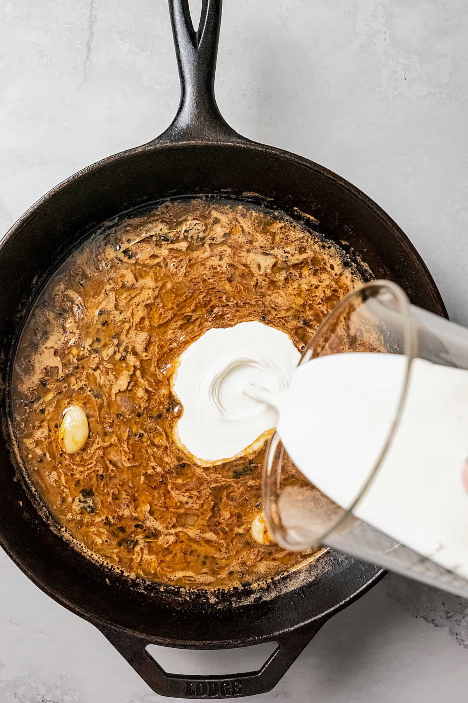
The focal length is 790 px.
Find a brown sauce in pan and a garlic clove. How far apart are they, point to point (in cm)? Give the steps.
Brown sauce in pan: at (131, 393), depth ≈ 46.7 cm
Garlic clove: at (73, 429), depth ≈ 46.4 cm
Difference across the image ≈ 4.0 cm
Depth difference = 46.7 - 46.4 = 0.3 cm
Straight-line distance = √(difference across the image² + depth difference²) = √(4.0² + 0.3²) = 4.0 cm
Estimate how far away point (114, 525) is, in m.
0.468
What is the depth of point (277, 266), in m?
0.475
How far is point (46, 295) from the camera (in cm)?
48.1
